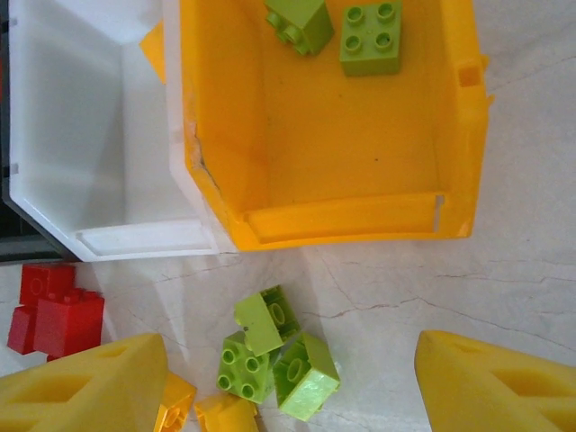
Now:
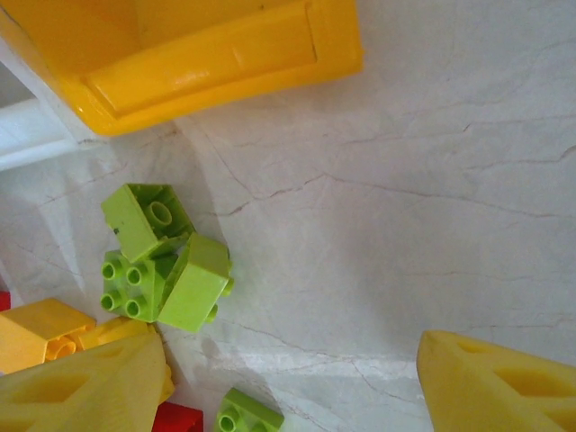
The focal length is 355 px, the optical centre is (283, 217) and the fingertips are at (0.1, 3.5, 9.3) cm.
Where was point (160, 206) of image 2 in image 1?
[277, 307]
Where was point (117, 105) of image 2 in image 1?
[263, 235]
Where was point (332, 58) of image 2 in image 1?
[446, 233]
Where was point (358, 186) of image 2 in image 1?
[447, 312]
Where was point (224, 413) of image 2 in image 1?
out of view
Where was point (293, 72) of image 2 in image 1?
[413, 235]
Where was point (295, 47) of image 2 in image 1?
[418, 220]
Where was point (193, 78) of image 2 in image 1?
[330, 227]
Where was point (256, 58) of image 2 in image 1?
[384, 222]
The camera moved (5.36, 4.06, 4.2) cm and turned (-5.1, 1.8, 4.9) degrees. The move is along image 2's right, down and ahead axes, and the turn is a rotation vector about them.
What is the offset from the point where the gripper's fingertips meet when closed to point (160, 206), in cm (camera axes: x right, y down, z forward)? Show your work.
In image 1: (277, 307)
Lens distortion: small
Without the rotation = (277, 307) rotated by (5.1, -1.8, -4.9) degrees = (272, 275)
Disparity in x = 272 - 160 = 112 px
Pixels from centre = 272 - 283 = -11 px
Depth = (focal length · move right - pixels from centre · move ahead) / disparity = (355 · 5.36 - (-11) · 4.2) / 112 = (1902.8 - (-46.2)) / 112 = 1949 / 112 = 17.4 cm
Right of the camera = (x - centre x) · depth / focal length = (160 - 283) · 17.4 / 355 = -6.0 cm
Down from the camera = (y - centre y) · depth / focal length = (206 - 217) · 17.4 / 355 = -0.5 cm
Offset = (right, down, depth) - fingertips = (-6.0, -0.5, 17.4) - (0.1, 3.5, 9.3) = (-6.1, -4.0, 8.1) cm
Is that point where the fingertips would close? no
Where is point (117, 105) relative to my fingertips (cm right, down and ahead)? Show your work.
In image 1: (263, 235)
Lens distortion: small
Without the rotation = (263, 235) rotated by (5.1, -1.8, -4.9) degrees = (252, 206)
Disparity in x = 252 - 117 = 135 px
Pixels from centre = 252 - 283 = -31 px
Depth = (focal length · move right - pixels from centre · move ahead) / disparity = (355 · 5.36 - (-31) · 4.2) / 135 = (1902.8 - (-130.2)) / 135 = 2033 / 135 = 15.1 cm
Right of the camera = (x - centre x) · depth / focal length = (117 - 283) · 15.1 / 355 = -7.1 cm
Down from the camera = (y - centre y) · depth / focal length = (105 - 217) · 15.1 / 355 = -4.8 cm
Offset = (right, down, depth) - fingertips = (-7.1, -4.8, 15.1) - (0.1, 3.5, 9.3) = (-7.2, -8.3, 5.8) cm
Is that point where the fingertips would close? no
